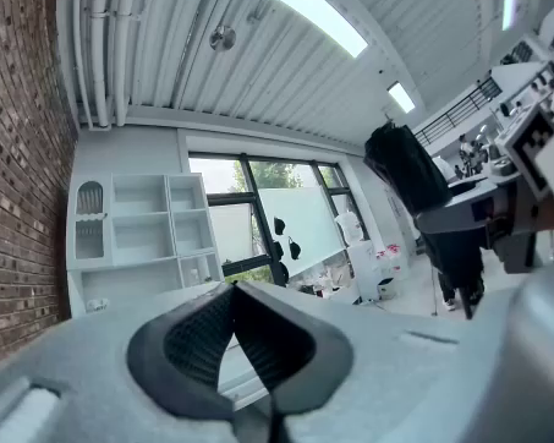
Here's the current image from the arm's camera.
Estimate how far from the lens the surface at x=242, y=44 is. [metres] Answer: 1.23 m
Can you measure the surface at x=300, y=190 to the surface at x=297, y=217, in metres? Answer: 0.53 m
Figure out whether the surface at x=259, y=107 or the surface at x=297, y=217 is nearer the camera. Answer: The surface at x=259, y=107
Which sits in front relative to the camera, the surface at x=291, y=27 or the surface at x=300, y=190? Answer: The surface at x=291, y=27
camera to the surface at x=204, y=61 distance pls
[metres] Answer: 1.25 m
What distance separates the surface at x=301, y=122 from the camera, in metres? Answer: 2.79 m
